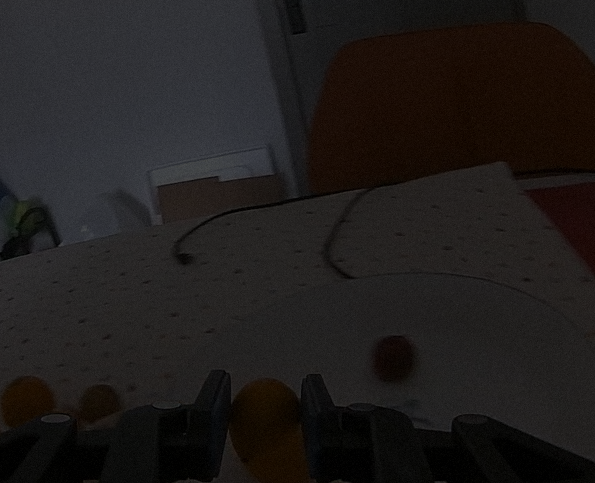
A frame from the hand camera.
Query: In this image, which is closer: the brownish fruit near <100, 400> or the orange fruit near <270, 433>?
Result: The orange fruit.
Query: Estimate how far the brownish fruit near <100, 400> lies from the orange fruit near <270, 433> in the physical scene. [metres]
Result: About 0.204 meters.
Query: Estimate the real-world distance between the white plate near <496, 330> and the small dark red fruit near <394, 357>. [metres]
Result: About 0.058 meters.
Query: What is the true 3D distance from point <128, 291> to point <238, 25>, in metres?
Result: About 1.388 meters.
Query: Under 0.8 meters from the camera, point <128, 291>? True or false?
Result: True.
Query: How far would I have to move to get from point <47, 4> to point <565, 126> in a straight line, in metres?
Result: About 1.733 meters.
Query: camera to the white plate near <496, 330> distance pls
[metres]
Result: About 0.263 meters.
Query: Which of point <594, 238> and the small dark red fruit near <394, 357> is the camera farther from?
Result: Point <594, 238>.
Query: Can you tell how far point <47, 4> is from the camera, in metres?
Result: About 1.576 meters.
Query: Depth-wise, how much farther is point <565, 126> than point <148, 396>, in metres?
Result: About 0.346 meters.
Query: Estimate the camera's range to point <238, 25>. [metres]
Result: About 1.607 meters.
